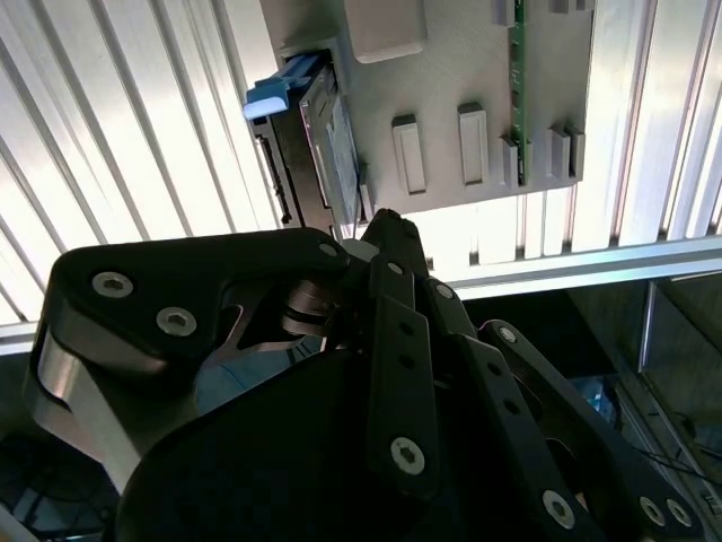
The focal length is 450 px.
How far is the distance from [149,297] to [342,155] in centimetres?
19.2

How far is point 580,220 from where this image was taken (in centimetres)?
36.8

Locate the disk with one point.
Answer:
(328, 136)

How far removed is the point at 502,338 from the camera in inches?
4.42

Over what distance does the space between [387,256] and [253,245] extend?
3.8 cm

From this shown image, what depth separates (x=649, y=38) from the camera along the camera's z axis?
0.293 metres

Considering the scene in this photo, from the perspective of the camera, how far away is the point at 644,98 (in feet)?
1.028

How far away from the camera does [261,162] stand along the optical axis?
1.143 ft

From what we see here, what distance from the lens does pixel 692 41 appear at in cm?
29.3

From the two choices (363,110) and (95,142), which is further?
(95,142)

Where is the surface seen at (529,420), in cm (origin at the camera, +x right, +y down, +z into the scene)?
(3.1, 2.8, 8.1)

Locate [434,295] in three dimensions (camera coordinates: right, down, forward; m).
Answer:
(0.020, 0.007, 0.118)

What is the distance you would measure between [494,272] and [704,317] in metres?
0.917

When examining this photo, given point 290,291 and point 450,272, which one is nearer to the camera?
point 290,291

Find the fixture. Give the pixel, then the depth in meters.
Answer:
(451, 101), 0.309 meters

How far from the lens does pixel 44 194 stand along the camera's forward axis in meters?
0.364

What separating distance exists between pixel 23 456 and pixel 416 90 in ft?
7.376

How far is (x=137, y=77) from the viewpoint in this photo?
0.315 m

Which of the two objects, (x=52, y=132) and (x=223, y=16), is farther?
(x=52, y=132)
